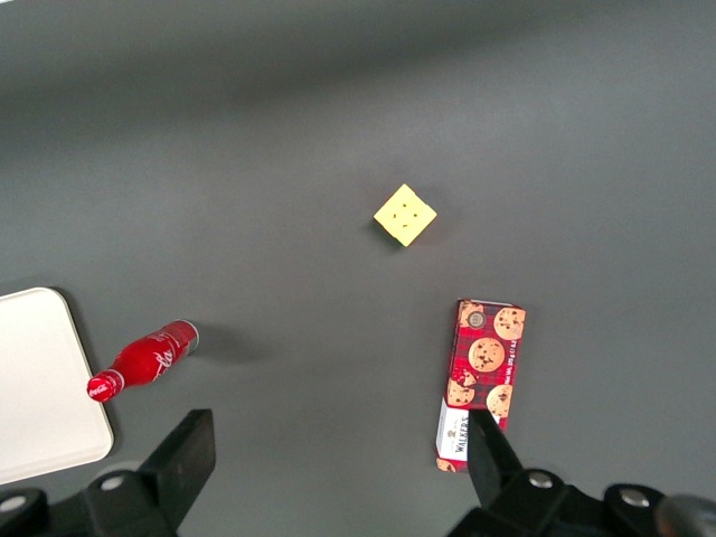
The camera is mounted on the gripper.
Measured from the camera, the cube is 0.537m away.
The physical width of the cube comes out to 0.057m.
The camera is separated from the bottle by 0.494m.
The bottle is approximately 0.052m in width.
